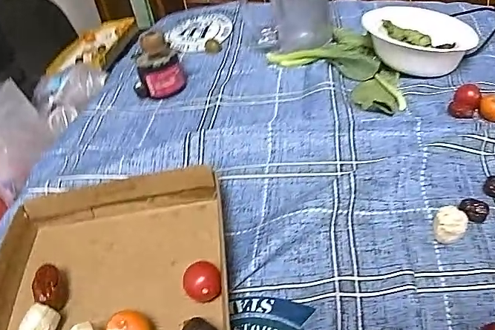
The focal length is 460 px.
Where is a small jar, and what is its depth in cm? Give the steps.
Pixel: (162, 73)
Edges: (136, 64), (182, 65)
Size in pixels = √((182 - 136)² + (65 - 64)²) = 46 px
Actual size ≈ 6.0 cm
Distance = focal length × actual size / size in pixels = 460 × 6.0 / 46 = 60.0 cm
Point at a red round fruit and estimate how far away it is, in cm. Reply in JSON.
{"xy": [202, 280], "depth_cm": 33.9}
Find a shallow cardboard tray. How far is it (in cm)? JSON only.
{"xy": [125, 239], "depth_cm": 41.4}
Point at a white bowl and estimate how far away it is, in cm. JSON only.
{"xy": [450, 35], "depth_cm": 53.6}
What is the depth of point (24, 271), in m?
0.402
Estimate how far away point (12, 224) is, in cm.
40.3
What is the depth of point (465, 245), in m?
0.352
